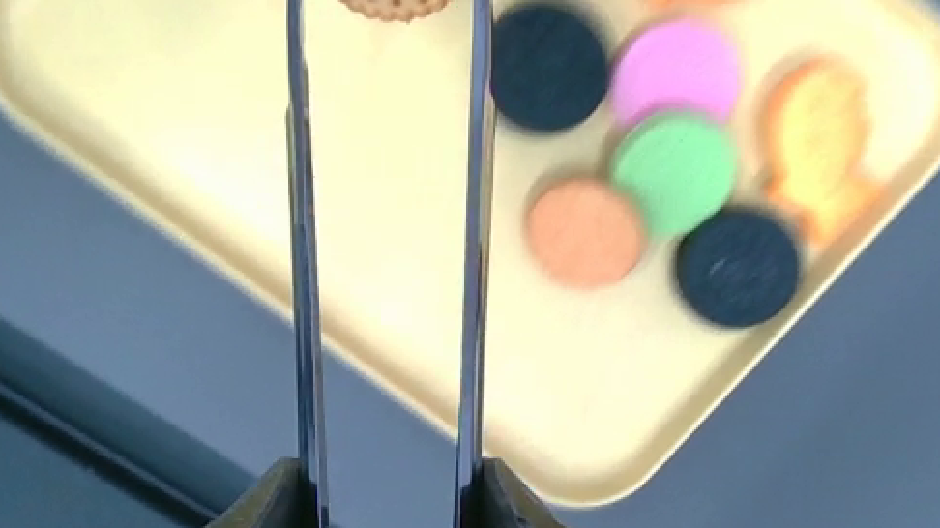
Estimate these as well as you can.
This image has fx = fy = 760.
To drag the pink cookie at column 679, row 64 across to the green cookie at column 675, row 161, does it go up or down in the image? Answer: down
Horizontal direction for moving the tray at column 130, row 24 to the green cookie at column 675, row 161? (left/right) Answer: right
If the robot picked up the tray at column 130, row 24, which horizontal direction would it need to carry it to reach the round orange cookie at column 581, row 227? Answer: right
